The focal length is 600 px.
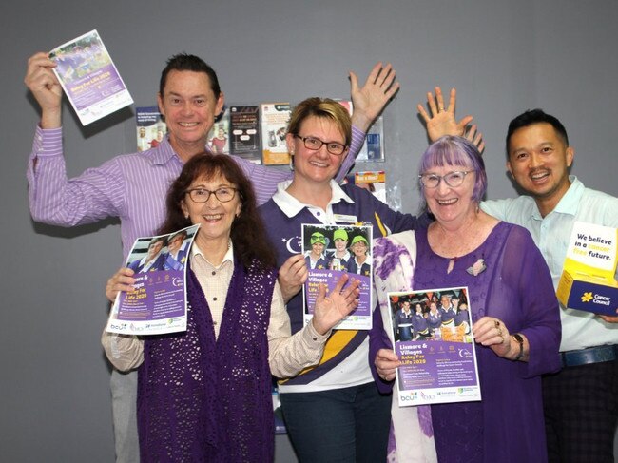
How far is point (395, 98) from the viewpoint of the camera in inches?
153

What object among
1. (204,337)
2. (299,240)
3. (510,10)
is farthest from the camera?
(510,10)

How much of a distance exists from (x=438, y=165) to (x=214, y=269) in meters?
1.01

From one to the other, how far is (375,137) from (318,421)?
1.99 meters

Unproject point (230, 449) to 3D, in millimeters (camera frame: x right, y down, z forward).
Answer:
(-302, 839, 2324)

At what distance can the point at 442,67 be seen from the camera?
3871 mm

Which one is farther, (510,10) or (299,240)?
(510,10)

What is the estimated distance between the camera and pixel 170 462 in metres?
2.26

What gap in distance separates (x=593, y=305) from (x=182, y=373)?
1.66 metres

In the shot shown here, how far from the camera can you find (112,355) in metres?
2.28

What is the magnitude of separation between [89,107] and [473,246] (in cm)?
182

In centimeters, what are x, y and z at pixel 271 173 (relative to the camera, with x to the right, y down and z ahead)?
(-20, -31, 325)

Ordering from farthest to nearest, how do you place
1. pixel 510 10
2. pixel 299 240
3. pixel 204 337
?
pixel 510 10
pixel 299 240
pixel 204 337

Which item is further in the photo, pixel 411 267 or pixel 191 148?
pixel 191 148

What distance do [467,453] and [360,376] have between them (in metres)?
0.56

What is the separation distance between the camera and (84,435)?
13.1 ft

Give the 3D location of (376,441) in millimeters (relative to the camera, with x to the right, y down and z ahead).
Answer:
(303, 936, 2686)

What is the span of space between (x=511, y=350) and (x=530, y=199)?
1.29 m

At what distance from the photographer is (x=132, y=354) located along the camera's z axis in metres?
2.31

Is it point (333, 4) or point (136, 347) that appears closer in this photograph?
point (136, 347)

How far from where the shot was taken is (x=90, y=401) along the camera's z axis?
13.1 ft

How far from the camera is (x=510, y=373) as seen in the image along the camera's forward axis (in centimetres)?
231

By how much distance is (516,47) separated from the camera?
3.85 m
